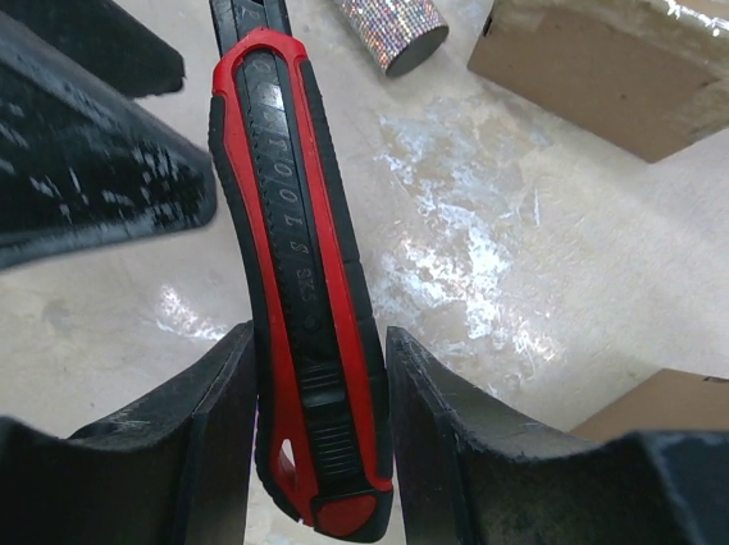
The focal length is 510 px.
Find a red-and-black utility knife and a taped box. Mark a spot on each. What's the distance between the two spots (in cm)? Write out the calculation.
Red-and-black utility knife: at (320, 365), depth: about 13.6 cm
Taped box: at (616, 46), depth: about 19.5 cm
Difference in the image plane: about 16.2 cm
Depth difference = 19.5 - 13.6 = 5.9 cm
Distance = sqrt(difference in the image plane^2 + depth difference^2) = sqrt(16.2^2 + 5.9^2) = 17.2 cm
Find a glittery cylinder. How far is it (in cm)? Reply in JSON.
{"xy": [391, 13], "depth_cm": 24.1}
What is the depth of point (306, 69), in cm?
13.2
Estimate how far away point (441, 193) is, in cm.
27.0
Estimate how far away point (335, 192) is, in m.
0.134
